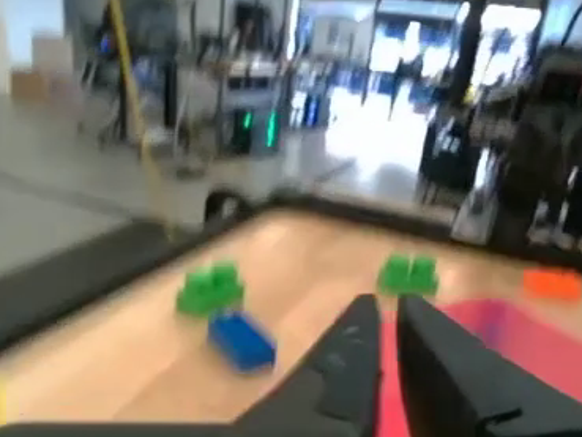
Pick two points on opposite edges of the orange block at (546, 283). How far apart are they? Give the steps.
True size ≈ 6.7 cm
Opposite edges: (523, 282), (580, 286)
Apparent size = √((580 − 523)² + (286 − 282)²) = 57 px
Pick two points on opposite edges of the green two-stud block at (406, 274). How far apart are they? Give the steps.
True size ≈ 6.4 cm
Opposite edges: (380, 274), (436, 274)
Apparent size = 436 − 380 = 56 px
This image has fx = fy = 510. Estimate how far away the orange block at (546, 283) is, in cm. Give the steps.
Depth = focal length × true size ÷ apparent size = 510 × 6.7 ÷ 57 = 59.9 cm
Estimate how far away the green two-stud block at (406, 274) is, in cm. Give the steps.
Depth = focal length × true size ÷ apparent size = 510 × 6.4 ÷ 56 = 58.3 cm
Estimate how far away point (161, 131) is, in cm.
474.4
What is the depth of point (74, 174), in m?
3.817
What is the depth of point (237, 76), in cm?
465.8
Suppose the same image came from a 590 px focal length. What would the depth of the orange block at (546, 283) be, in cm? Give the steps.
Depth = focal length × true size ÷ apparent size = 590 × 6.7 ÷ 57 = 69.4 cm
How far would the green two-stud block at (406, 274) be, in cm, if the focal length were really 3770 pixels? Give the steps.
Depth = focal length × true size ÷ apparent size = 3770 × 6.4 ÷ 56 = 430.9 cm
